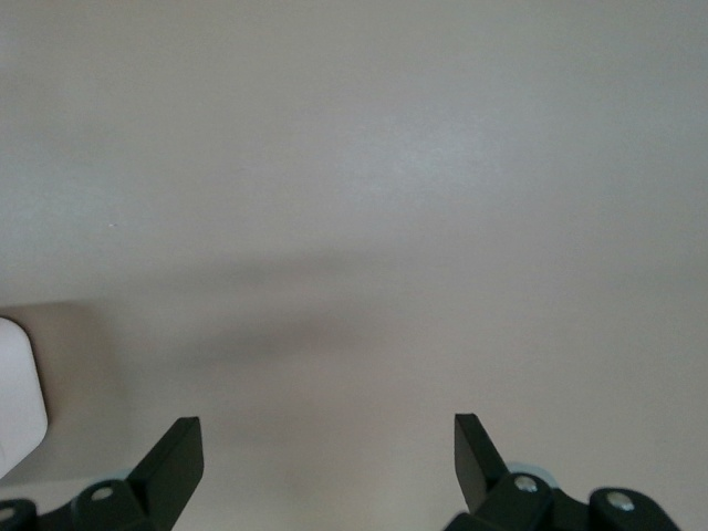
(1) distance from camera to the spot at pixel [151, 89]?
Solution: Roughly 0.527m.
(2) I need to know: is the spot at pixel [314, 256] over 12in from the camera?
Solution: Yes.
